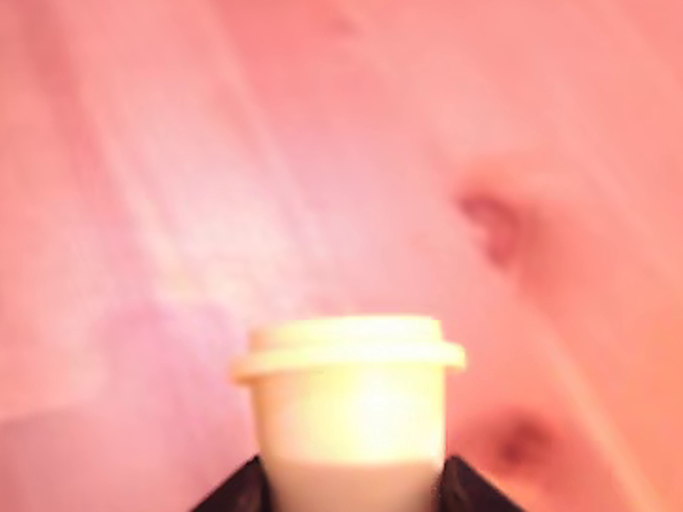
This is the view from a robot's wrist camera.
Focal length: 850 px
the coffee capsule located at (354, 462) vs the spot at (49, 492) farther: The spot at (49, 492).
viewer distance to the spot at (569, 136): 0.282m.
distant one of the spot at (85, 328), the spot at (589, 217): The spot at (589, 217).
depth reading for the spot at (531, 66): 0.296m.
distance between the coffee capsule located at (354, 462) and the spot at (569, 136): 0.196m.
